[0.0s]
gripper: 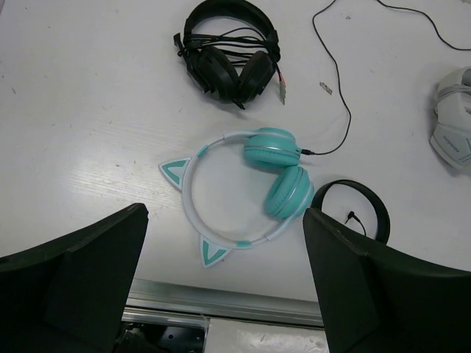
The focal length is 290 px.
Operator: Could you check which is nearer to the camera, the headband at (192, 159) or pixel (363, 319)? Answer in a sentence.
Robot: I'd say pixel (363, 319).
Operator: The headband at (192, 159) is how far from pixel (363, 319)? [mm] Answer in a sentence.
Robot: The distance is about 387 millimetres.
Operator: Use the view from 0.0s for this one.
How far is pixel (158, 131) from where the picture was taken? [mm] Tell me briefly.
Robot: 461 millimetres.
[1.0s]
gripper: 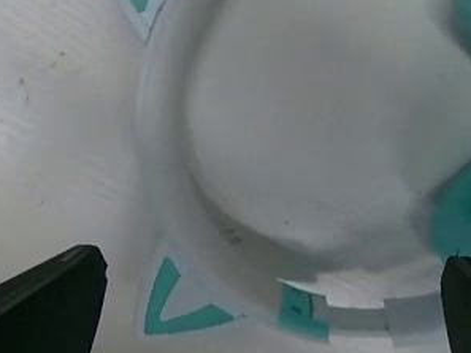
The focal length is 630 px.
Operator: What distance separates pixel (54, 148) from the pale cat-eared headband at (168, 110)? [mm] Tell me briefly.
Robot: approx 47 millimetres
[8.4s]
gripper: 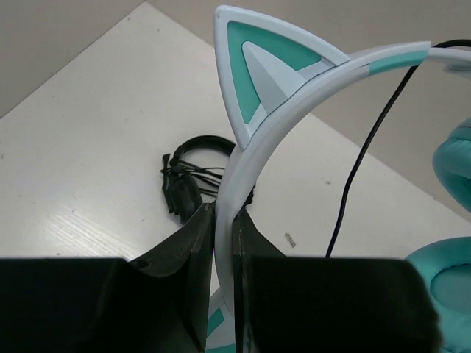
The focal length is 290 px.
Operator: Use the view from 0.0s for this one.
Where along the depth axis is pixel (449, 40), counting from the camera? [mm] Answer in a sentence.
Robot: It's roughly 631 millimetres from the lens.
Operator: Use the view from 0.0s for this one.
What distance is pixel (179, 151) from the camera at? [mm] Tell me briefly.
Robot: Depth: 465 millimetres.
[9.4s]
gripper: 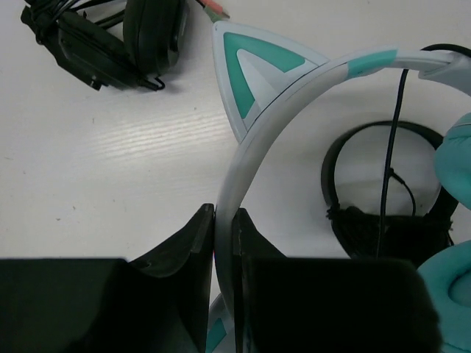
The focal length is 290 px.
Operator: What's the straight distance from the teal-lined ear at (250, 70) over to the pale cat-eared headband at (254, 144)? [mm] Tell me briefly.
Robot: 32 millimetres
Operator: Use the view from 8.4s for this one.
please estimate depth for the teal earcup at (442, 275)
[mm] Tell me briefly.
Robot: Somewhere near 160 millimetres.
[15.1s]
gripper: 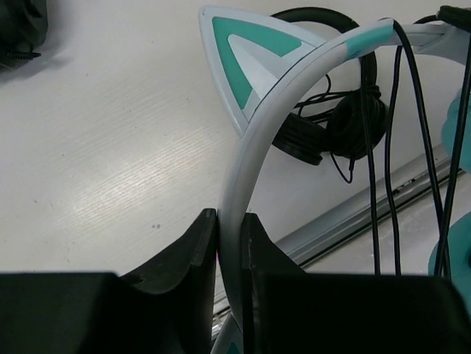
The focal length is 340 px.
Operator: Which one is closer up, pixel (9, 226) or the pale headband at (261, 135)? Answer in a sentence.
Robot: The pale headband at (261, 135) is nearer the lens.
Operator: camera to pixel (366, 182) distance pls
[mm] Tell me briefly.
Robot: 379 millimetres.
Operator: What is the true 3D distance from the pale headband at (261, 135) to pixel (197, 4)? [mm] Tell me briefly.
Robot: Approximately 296 millimetres.
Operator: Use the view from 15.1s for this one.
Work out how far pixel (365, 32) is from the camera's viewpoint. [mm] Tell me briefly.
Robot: Roughly 132 millimetres.
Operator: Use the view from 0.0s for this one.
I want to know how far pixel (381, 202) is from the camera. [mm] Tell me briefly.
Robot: Approximately 513 millimetres.
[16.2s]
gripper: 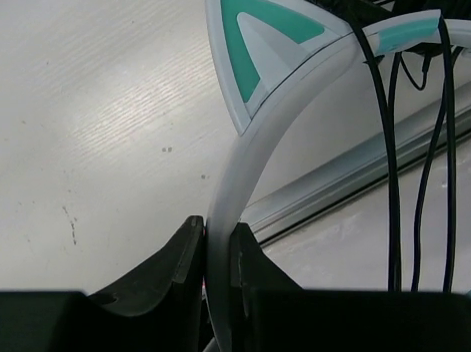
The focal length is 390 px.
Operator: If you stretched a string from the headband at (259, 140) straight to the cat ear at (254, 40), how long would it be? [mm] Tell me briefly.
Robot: Just about 32 millimetres.
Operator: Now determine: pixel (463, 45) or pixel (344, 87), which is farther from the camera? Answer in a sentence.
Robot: It would be pixel (344, 87).
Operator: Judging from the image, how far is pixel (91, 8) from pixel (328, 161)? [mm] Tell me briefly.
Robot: Roughly 239 millimetres in a straight line.
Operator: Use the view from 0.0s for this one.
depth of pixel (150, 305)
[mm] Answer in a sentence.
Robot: That's 428 millimetres.
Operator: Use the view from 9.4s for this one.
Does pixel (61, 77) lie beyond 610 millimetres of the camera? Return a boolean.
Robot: False
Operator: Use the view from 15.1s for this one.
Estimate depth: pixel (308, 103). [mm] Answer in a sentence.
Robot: It's roughly 367 millimetres from the lens.
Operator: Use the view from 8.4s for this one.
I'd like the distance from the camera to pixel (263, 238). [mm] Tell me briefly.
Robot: 99 millimetres or so.
